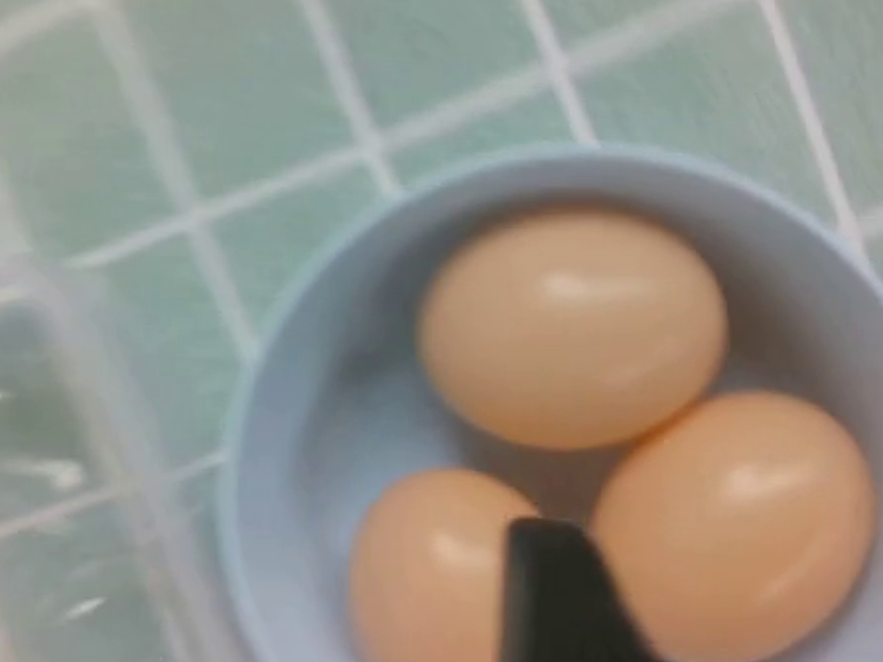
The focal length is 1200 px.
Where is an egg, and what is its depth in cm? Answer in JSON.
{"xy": [732, 527], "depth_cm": 21.2}
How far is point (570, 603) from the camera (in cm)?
9.4
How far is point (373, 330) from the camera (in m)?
0.244
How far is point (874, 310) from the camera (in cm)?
21.5
